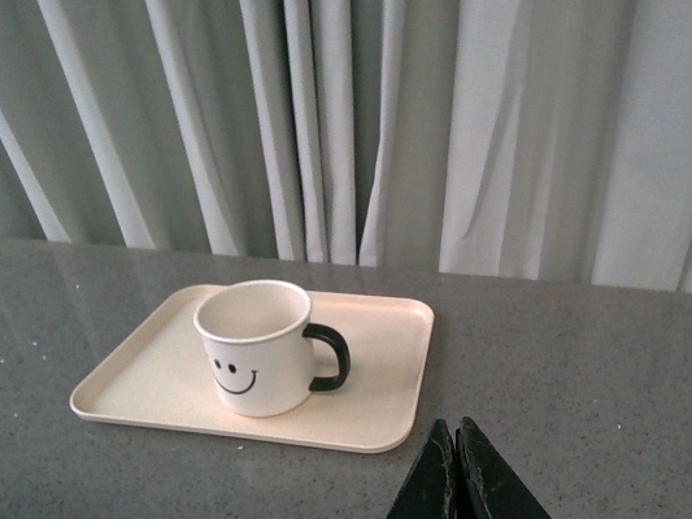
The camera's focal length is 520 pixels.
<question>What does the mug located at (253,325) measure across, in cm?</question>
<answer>About 9.6 centimeters across.</answer>
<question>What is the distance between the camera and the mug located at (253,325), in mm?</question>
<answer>I'd estimate 475 millimeters.</answer>
